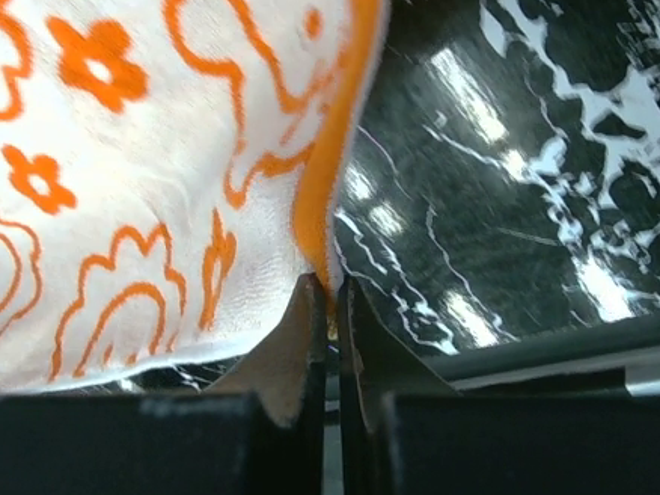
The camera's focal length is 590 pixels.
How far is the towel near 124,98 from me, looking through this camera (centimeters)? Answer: Approximately 27.2 centimeters
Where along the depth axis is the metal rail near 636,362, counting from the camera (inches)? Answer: Approximately 10.8 inches
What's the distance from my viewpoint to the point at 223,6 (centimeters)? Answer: Approximately 22.1 centimeters
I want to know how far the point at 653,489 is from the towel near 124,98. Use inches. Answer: Approximately 10.9 inches
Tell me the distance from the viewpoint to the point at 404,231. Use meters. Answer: Approximately 0.270 meters
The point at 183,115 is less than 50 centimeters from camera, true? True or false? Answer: True
